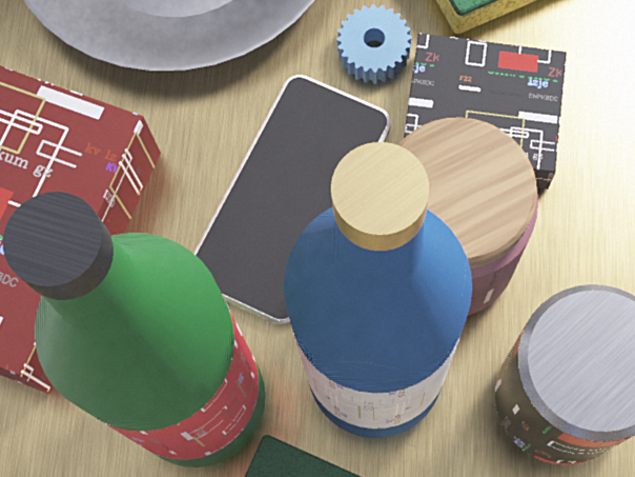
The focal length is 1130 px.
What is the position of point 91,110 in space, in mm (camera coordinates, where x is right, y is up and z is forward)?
(-124, 71, 624)

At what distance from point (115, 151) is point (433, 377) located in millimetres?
230

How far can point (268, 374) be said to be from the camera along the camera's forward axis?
63.3 cm

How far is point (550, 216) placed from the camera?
0.653m

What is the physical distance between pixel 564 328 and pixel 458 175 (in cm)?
8.9

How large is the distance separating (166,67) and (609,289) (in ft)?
0.962

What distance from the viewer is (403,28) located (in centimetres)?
67.5

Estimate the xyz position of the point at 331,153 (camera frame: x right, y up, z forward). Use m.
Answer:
(0.008, 0.050, 0.662)

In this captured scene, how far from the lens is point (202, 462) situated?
1.979ft

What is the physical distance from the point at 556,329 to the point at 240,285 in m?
0.196

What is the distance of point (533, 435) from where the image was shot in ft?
1.839

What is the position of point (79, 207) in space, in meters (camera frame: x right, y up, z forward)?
(-0.073, 0.009, 0.346)

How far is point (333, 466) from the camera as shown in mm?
588

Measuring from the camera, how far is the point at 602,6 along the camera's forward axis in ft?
2.269

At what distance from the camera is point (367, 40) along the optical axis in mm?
689

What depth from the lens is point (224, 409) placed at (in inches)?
20.24
